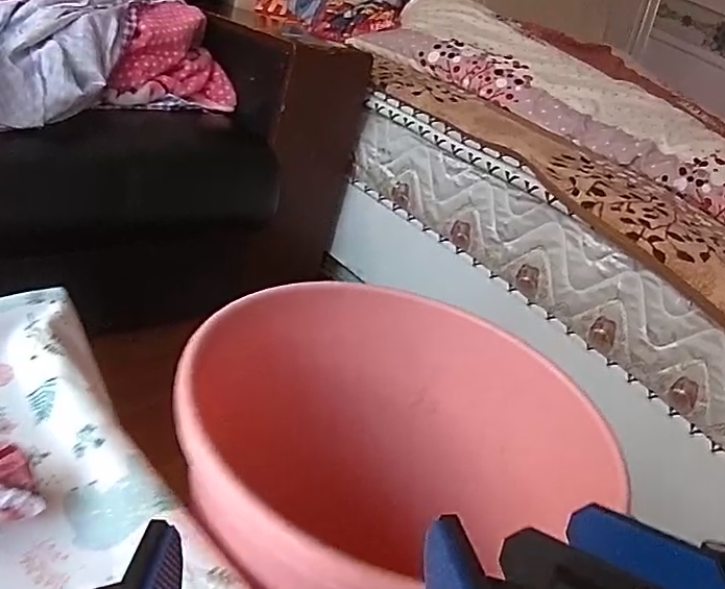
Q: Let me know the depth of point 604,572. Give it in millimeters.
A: The distance between the lens and point 604,572 is 145 millimetres.
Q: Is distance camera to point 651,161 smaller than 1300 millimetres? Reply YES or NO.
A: YES
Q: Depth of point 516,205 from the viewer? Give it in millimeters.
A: The picture puts point 516,205 at a depth of 1005 millimetres.
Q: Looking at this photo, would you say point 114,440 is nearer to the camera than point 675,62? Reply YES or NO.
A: YES
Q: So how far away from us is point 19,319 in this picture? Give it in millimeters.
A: Point 19,319 is at a depth of 318 millimetres.
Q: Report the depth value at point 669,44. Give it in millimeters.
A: By my estimate, point 669,44 is 2834 millimetres from the camera.
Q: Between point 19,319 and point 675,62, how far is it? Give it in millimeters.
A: Between point 675,62 and point 19,319, the distance is 3298 millimetres.
